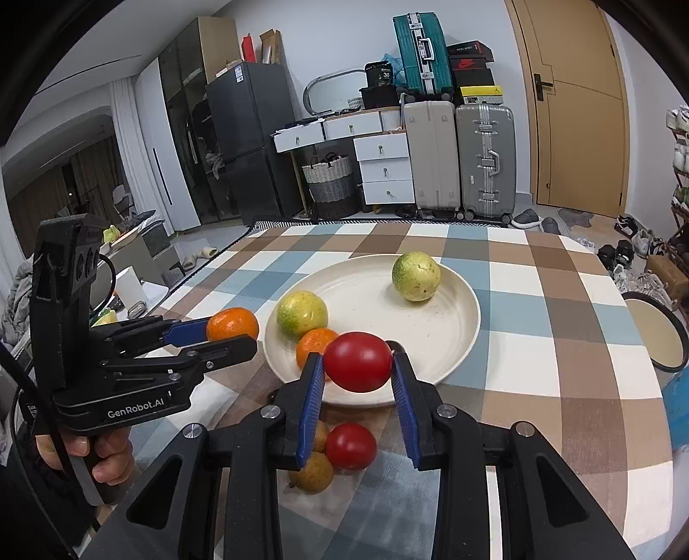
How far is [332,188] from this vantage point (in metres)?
1.725

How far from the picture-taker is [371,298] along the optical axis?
287mm

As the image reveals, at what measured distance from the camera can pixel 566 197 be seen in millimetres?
1472

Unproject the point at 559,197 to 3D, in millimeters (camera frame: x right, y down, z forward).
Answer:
(1587, -789, 1510)

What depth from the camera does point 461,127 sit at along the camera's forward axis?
117.9 cm

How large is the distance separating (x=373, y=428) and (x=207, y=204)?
2973 mm

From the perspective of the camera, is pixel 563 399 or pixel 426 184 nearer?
pixel 563 399

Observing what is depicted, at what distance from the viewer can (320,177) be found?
65.89 inches

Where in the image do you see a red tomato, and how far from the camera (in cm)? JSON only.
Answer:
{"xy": [358, 361], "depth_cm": 10.7}

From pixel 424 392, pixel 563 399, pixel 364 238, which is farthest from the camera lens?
pixel 364 238

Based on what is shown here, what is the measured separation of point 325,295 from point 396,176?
1494 mm

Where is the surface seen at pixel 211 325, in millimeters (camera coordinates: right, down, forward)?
(-108, 20, 174)

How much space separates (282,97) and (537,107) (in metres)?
2.001

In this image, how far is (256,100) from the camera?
146.3cm

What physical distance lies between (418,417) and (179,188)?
10.944ft

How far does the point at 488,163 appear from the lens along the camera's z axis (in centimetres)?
122.9

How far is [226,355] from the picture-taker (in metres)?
0.156

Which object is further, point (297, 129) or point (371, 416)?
point (297, 129)
